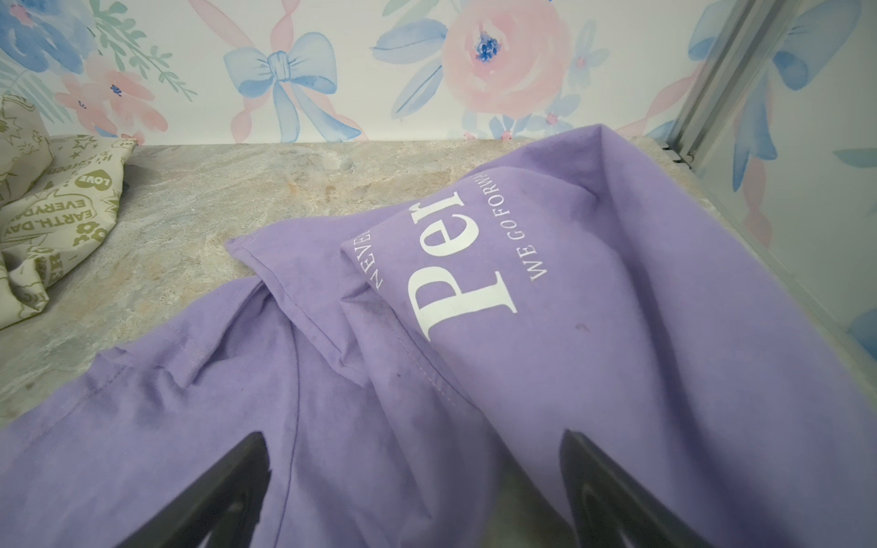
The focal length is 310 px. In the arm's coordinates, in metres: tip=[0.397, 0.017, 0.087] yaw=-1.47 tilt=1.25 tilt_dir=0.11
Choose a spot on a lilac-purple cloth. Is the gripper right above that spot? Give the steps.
Lilac-purple cloth: at (549, 299)
Spot straight below the gripper: (417, 486)
Error right in the picture ≈ 0.063 m
Error up in the picture ≈ 0.061 m
Picture right, in the arm's axes = (cos(yaw), sin(yaw)) = (cos(-1.47), sin(-1.47)) = (0.101, -0.995)
Picture up, in the arm's axes = (-sin(yaw), cos(yaw)) = (0.995, 0.101)
Move = error right × picture right + error up × picture up = 0.063 × (0.101, -0.995) + 0.061 × (0.995, 0.101) = (0.067, -0.057) m
Target = tip + move = (0.397, 0.017) + (0.067, -0.057) = (0.464, -0.040) m
Distance to move = √(0.067² + (-0.057)²) = 0.088 m
Lined up (within 0.02 m)? 0.088 ≥ 0.02, so no
